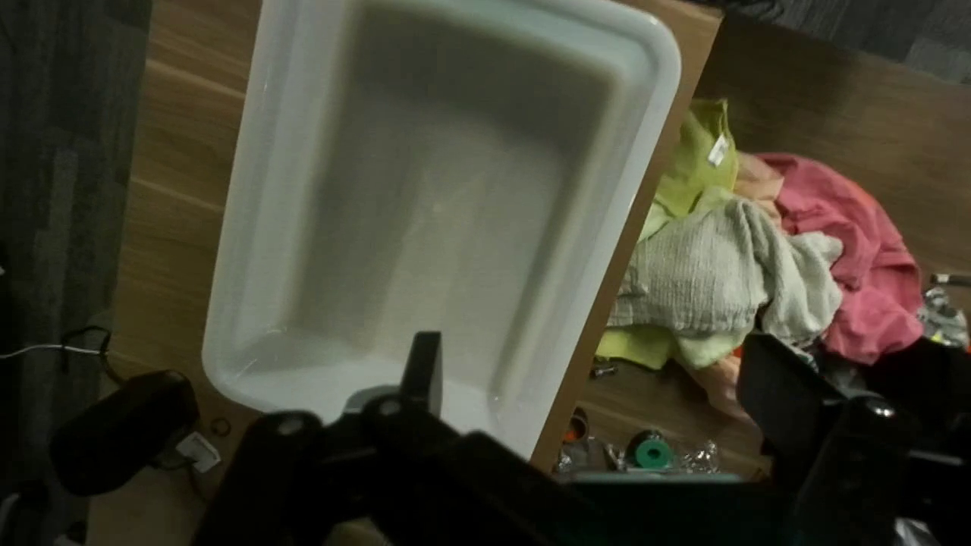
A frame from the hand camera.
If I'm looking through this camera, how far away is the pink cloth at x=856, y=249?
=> 66.8 cm.
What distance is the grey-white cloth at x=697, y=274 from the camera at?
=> 65.2 cm.
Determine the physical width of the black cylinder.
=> 11.5 cm.
